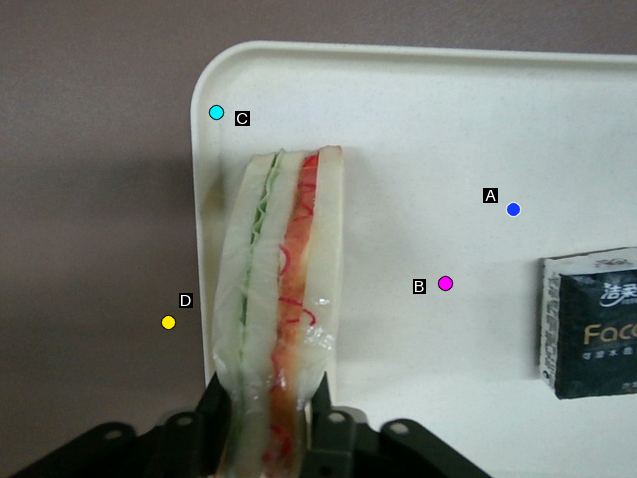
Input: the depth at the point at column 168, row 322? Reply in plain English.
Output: Approximately 23.0 cm.
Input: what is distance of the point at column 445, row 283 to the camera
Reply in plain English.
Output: Approximately 21.9 cm.
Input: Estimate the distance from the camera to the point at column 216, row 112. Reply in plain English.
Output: The point at column 216, row 112 sits about 19.5 cm away.
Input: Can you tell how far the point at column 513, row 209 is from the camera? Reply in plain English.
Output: Its depth is about 20.8 cm.
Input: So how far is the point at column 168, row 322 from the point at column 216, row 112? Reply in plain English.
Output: Around 12.5 cm, point to point.
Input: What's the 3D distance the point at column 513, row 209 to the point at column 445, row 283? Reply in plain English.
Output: Around 5.4 cm.
